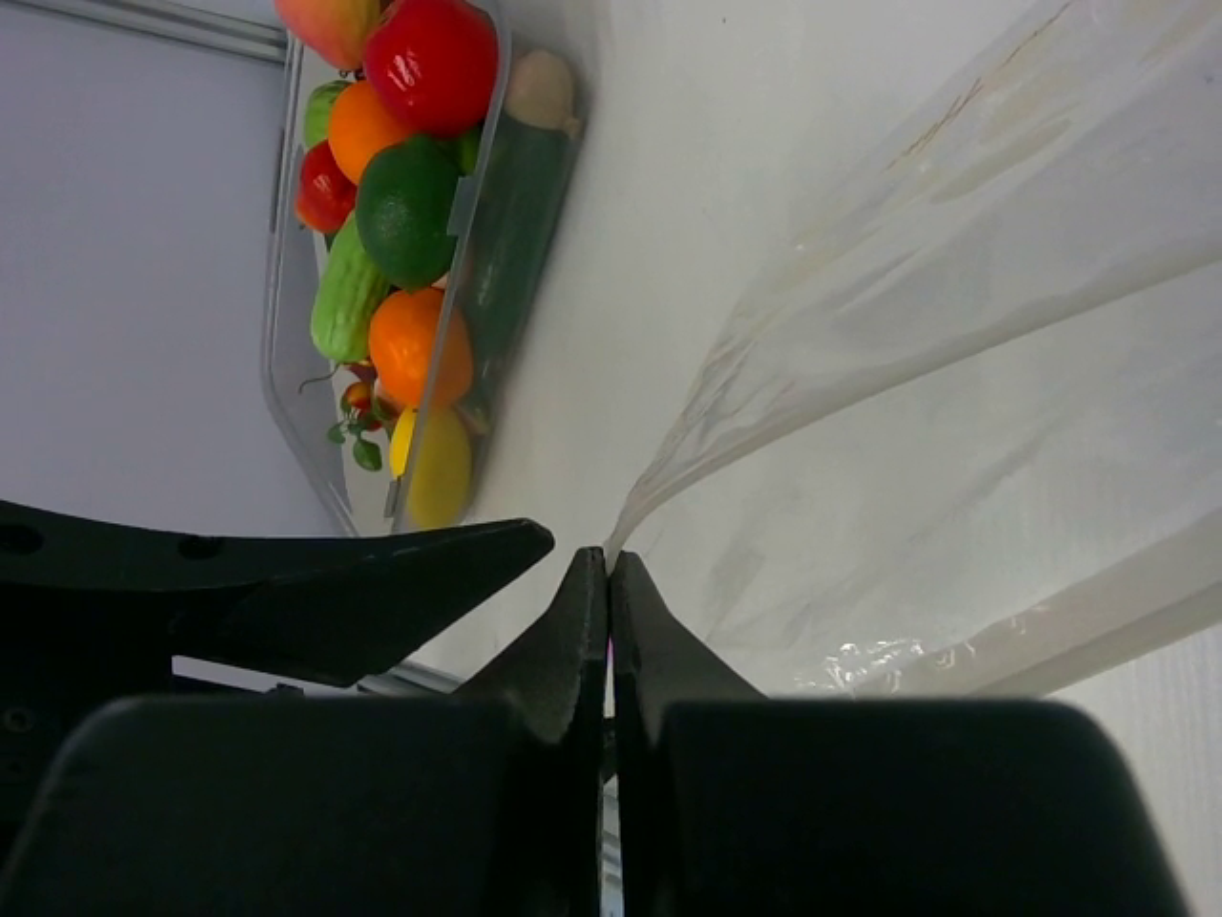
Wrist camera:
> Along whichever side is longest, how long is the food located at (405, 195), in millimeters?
About 84 mm.
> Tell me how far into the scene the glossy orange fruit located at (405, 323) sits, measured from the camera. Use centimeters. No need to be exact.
About 50 cm.
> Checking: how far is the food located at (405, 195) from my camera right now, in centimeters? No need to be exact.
About 42 cm.
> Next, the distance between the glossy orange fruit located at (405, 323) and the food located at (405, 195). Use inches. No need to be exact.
About 4 in.
